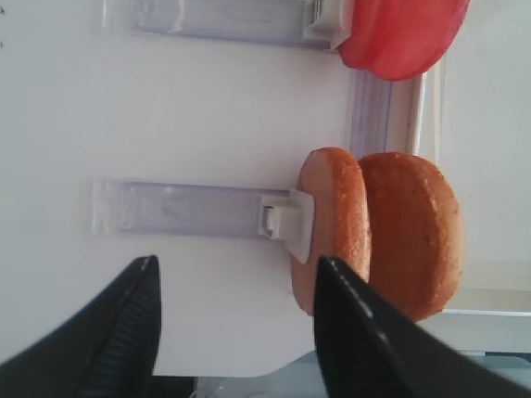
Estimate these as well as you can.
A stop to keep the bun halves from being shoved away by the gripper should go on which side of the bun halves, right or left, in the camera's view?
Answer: Right
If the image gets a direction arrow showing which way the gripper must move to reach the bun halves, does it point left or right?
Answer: Right
